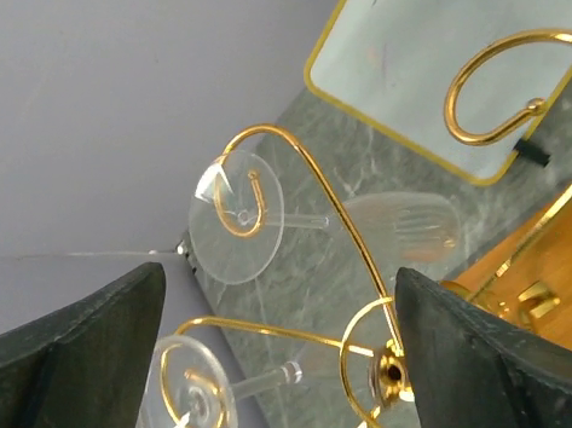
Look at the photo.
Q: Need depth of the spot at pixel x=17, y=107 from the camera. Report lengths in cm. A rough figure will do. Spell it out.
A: forty-four centimetres
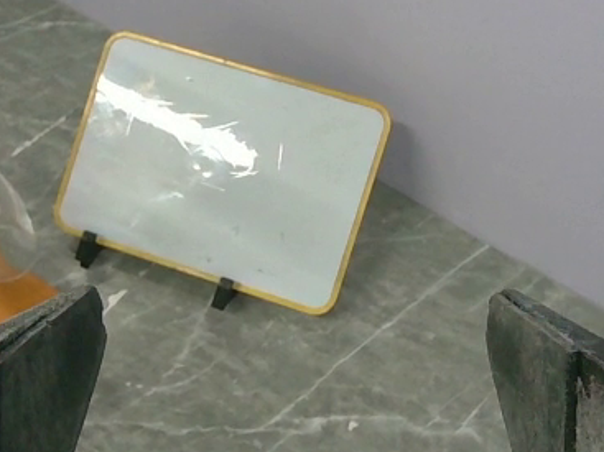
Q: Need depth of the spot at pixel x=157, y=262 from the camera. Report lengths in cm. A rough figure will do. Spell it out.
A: sixty-four centimetres
